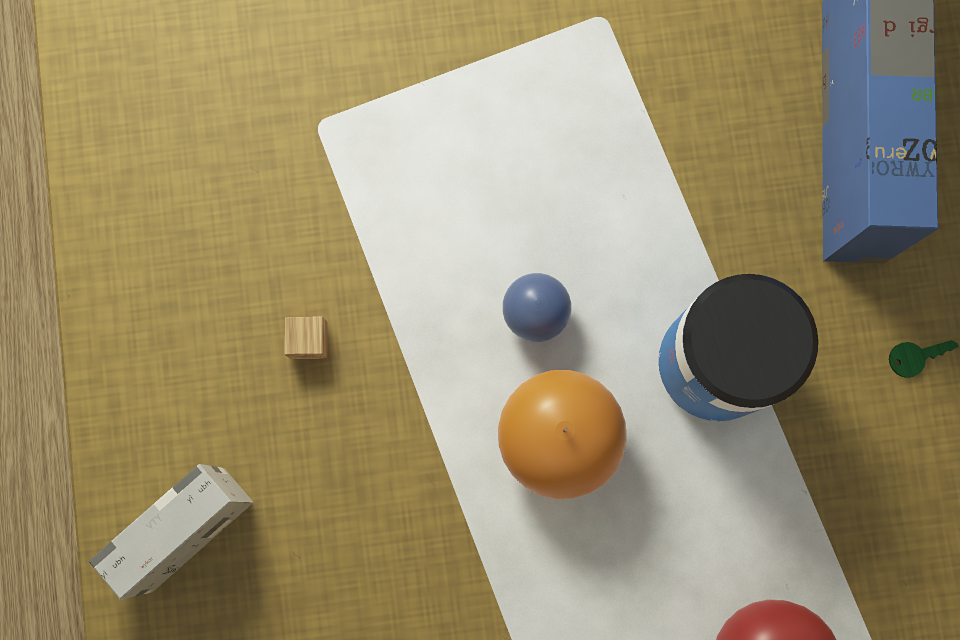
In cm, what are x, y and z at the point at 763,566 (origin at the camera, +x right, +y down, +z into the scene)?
(17.5, 15.2, 76.6)

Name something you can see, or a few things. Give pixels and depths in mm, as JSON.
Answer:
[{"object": "key", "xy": [915, 356], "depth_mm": 783}, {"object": "block", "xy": [305, 337], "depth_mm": 768}]

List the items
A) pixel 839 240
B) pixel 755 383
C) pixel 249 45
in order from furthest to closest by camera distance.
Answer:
pixel 249 45 > pixel 839 240 > pixel 755 383

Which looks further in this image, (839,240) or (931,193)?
(839,240)

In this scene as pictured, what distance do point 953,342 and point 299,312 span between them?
16.30 inches

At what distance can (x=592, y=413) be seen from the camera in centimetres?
71.5

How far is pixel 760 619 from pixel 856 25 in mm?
352

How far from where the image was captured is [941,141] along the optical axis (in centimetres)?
80.7

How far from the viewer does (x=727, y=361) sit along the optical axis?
67.5 centimetres

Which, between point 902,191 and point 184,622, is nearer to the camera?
point 902,191

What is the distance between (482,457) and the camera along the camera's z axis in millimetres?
778

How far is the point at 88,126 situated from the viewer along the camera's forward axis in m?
0.814

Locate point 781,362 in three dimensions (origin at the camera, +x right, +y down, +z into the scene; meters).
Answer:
(0.163, 0.023, 0.675)

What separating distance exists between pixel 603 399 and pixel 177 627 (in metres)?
0.297

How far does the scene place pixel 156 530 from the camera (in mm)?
706

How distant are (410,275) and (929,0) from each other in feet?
1.149

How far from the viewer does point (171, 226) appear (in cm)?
80.3

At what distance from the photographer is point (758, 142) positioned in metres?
0.808
